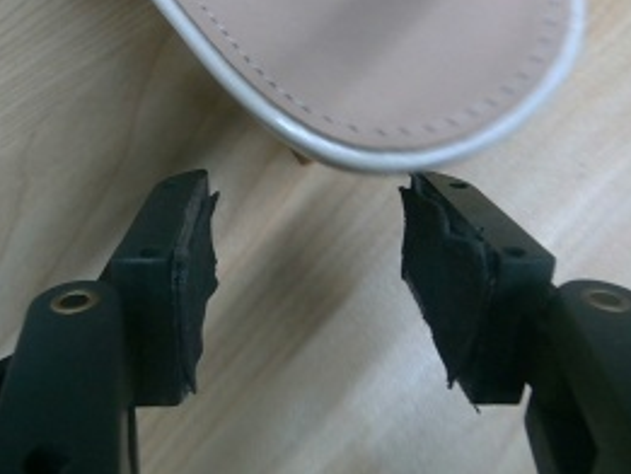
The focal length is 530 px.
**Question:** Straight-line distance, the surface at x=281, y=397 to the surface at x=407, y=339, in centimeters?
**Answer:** 3.4 centimetres

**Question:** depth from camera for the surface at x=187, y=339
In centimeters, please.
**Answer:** 7.9 centimetres

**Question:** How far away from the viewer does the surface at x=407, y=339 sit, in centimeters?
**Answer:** 13.2 centimetres

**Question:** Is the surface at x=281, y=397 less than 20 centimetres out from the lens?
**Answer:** Yes

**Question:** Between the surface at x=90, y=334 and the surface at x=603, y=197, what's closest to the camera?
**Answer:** The surface at x=90, y=334

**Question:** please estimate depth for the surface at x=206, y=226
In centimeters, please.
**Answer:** 9.8 centimetres

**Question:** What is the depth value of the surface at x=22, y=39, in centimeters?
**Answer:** 13.0 centimetres

